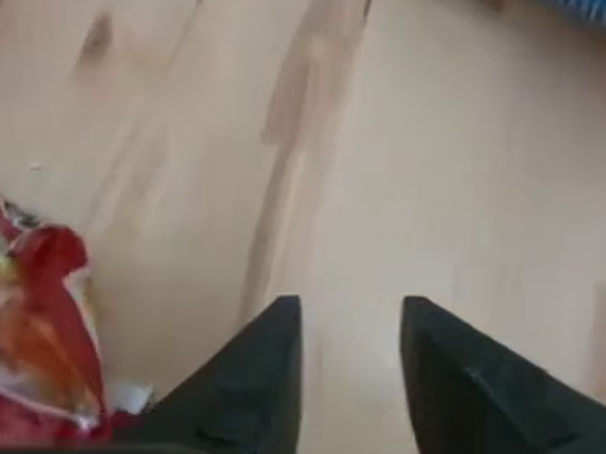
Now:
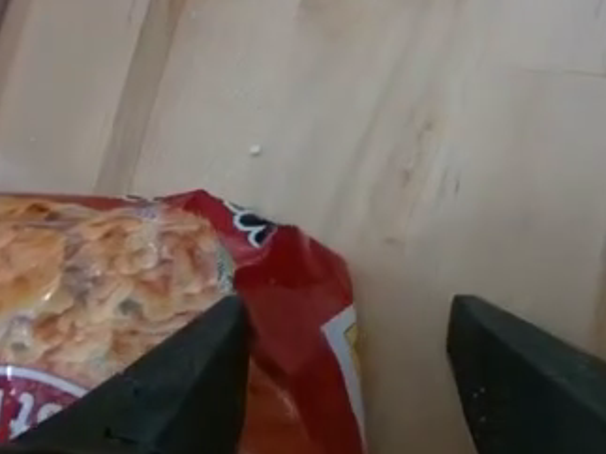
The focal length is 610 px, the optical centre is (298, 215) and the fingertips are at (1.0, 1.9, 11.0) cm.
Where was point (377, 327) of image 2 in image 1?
[115, 285]
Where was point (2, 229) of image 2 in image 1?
out of view
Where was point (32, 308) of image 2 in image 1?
out of view
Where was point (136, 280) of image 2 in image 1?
out of view
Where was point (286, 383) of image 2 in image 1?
[47, 319]
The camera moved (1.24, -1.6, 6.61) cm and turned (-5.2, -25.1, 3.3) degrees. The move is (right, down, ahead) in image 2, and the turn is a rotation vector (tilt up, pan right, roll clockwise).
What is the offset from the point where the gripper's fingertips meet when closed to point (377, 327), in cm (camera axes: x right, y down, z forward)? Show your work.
In image 1: (115, 285)
Lens distortion: small
With the camera's turn undone = (115, 285) rotated by (5.2, 25.1, -3.3) degrees = (391, 230)
Parallax in y = 230 - 327 = -97 px
Pixels from centre = 230 - 215 = 15 px
Depth = (focal length * move down - pixels from centre * move ahead) / parallax = (610 * (-1.6) - 15 * 6.61) / (-97) = (-976 - 99.15) / (-97) = -1075.15 / (-97) = 11.1 cm
Right of the camera = (x - centre x) * depth / focal length = (377 - 298) * 11.1 / 610 = 1.4 cm
Down from the camera = (y - centre y) * depth / focal length = (327 - 215) * 11.1 / 610 = 2.0 cm
From the fingertips = (right, down, depth) - fingertips = (1.4, 2.0, 11.1) - (1.0, 1.9, 11.0) = (0.4, 0.1, 0.1) cm
Between the fingers? yes
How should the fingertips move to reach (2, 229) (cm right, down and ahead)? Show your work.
In image 1: out of view, so can't triangulate
Estimated depth: about 13.4 cm
Right of the camera = (x - centre x) * depth / focal length = (2 - 298) * 13.4 / 610 = -6.5 cm
Down from the camera = (y - centre y) * depth / focal length = (229 - 215) * 13.4 / 610 = 0.3 cm
From the fingertips = (right, down, depth) - fingertips = (-6.5, 0.3, 13.4) - (1.0, 1.9, 11.0) = (-7.5, -1.6, 2.4) cm
Between the fingers? no
